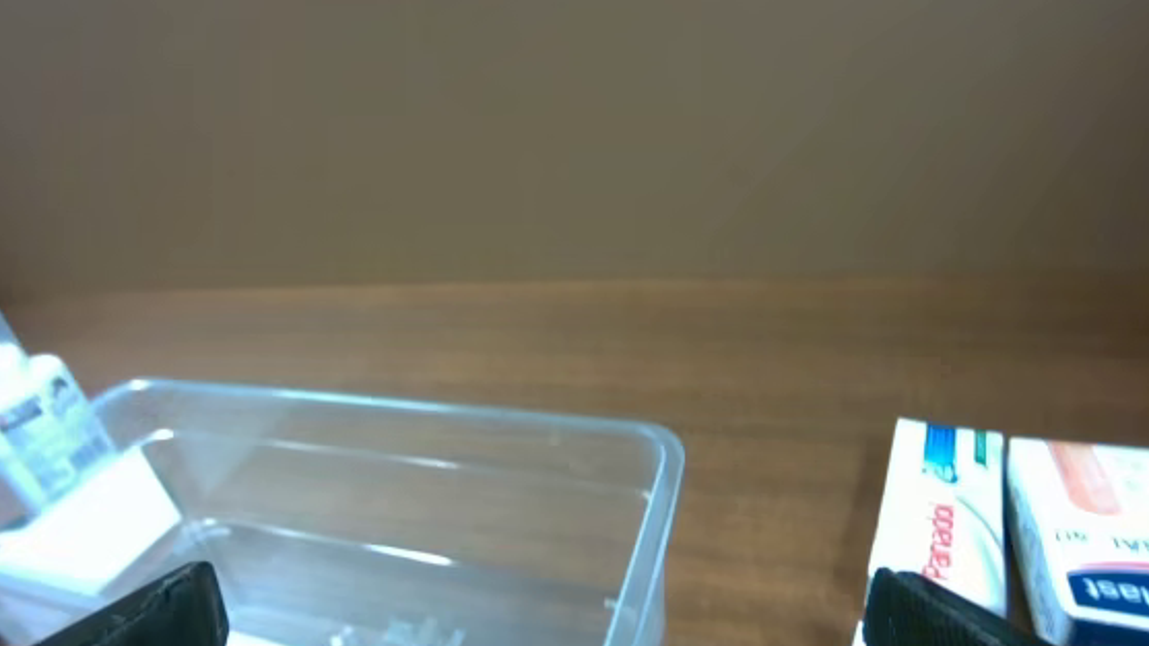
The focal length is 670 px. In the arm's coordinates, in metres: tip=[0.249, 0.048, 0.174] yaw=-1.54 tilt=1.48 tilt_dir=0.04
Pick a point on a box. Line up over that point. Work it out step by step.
Box: pixel (1121, 508)
Where the gripper would land: below the image
Error right in the image ≈ 0.219 m
Error up in the image ≈ 0.146 m
Image right, in the arm's axes = (cos(yaw), sin(yaw)) = (cos(-1.54), sin(-1.54)) = (0.031, -1.000)
Image up, in the arm's axes = (-sin(yaw), cos(yaw)) = (1.000, 0.031)
Move = error right * image right + error up * image up = 0.219 * (0.031, -1.000) + 0.146 * (1.000, 0.031) = (0.153, -0.214) m
Target = tip + move = (0.249, 0.048) + (0.153, -0.214) = (0.402, -0.166) m
Distance to move = sqrt(0.153^2 + (-0.214)^2) = 0.263 m
Lined up already (within 0.02 m)? 0.263 >= 0.02, so no
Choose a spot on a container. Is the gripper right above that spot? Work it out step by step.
Container: pixel (430, 537)
Where the gripper would land: below the image
Error right in the image ≈ -0.099 m
Error up in the image ≈ 0.206 m
Image right, in the arm's axes = (cos(yaw), sin(yaw)) = (cos(-1.54), sin(-1.54)) = (0.031, -1.000)
Image up, in the arm's axes = (-sin(yaw), cos(yaw)) = (1.000, 0.031)
Move = error right * image right + error up * image up = -0.099 * (0.031, -1.000) + 0.206 * (1.000, 0.031) = (0.203, 0.105) m
Target = tip + move = (0.249, 0.048) + (0.203, 0.105) = (0.452, 0.153) m
Distance to move = sqrt(0.203^2 + 0.105^2) = 0.229 m
Lined up (within 0.02 m)? 0.229 >= 0.02, so no
